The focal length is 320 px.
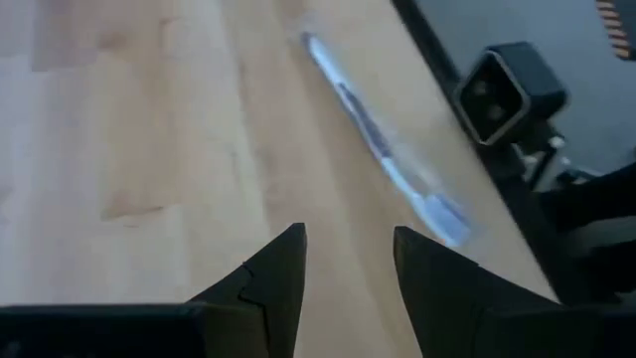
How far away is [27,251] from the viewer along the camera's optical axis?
16.9 cm

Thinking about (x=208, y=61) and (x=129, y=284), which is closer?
(x=129, y=284)

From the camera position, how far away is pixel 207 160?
19.5cm

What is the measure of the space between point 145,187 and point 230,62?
10.6 centimetres

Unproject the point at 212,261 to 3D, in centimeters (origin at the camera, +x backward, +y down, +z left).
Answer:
(-17.1, 4.2, 5.8)

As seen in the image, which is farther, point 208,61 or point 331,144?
point 208,61

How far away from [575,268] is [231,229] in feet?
0.636

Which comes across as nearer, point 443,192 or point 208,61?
point 443,192

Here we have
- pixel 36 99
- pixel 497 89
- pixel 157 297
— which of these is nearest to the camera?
pixel 157 297

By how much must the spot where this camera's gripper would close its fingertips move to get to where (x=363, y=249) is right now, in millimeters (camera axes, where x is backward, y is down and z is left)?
(-68, 18, -13)

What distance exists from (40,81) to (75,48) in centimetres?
3.4

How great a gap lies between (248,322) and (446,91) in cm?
21.9

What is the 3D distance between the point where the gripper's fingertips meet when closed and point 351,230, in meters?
0.073

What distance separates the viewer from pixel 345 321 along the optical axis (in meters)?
0.162

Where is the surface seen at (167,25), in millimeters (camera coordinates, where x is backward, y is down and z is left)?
(-244, -119, 117)

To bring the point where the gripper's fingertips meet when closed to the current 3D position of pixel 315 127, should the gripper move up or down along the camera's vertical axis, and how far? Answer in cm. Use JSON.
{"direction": "up", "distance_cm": 5.4}

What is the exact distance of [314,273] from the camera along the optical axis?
0.171 metres

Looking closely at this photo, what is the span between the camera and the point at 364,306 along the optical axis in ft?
0.543

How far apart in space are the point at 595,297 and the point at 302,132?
0.189 metres

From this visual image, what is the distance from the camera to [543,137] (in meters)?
0.177

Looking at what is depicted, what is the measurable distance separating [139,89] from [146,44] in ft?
0.142

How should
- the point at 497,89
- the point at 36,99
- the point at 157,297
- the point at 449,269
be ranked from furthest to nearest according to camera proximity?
the point at 36,99 > the point at 497,89 > the point at 157,297 > the point at 449,269

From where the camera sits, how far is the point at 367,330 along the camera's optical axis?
161 millimetres

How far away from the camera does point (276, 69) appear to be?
0.750ft

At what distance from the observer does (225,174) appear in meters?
0.192

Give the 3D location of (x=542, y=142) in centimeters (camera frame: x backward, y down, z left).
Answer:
(-17.9, -2.2, -12.4)

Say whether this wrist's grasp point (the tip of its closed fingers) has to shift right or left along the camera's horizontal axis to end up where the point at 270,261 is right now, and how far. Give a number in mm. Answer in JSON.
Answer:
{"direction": "left", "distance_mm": 22}
